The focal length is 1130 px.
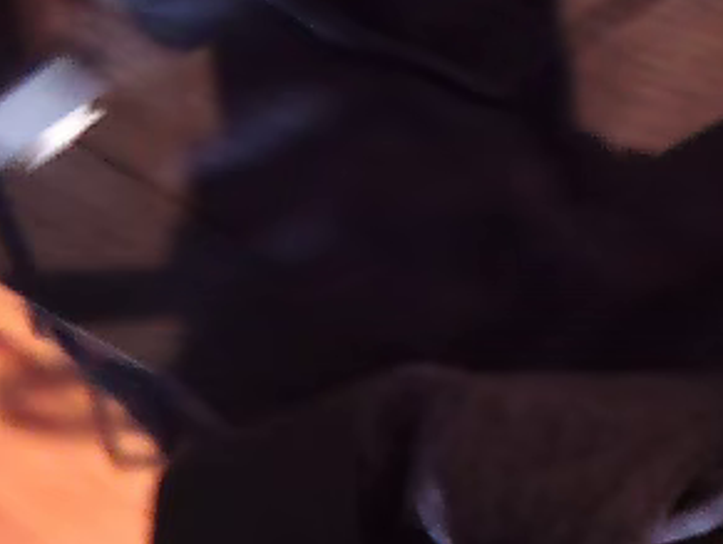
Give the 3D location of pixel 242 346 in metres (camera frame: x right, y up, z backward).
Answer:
(-0.026, -0.017, -0.257)

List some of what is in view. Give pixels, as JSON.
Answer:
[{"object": "cloth", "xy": [498, 495]}]

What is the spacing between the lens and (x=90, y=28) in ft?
0.860

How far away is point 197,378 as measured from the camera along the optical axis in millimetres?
259

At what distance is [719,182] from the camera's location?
230 mm

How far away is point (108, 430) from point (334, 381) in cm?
6.2

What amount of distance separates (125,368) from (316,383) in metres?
0.048

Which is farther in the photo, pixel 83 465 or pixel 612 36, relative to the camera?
pixel 83 465

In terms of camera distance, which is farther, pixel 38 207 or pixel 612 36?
pixel 38 207

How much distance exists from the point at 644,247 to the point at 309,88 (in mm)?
80

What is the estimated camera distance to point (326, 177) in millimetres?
251

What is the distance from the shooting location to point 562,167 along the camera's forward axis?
237mm

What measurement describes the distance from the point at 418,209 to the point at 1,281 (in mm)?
102

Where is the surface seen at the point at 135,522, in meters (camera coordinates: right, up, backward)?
(-0.054, -0.061, -0.278)

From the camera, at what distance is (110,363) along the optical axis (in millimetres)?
271

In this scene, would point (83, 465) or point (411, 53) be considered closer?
point (411, 53)

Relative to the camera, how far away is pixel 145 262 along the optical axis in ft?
0.866

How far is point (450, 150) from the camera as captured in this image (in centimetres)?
24.3
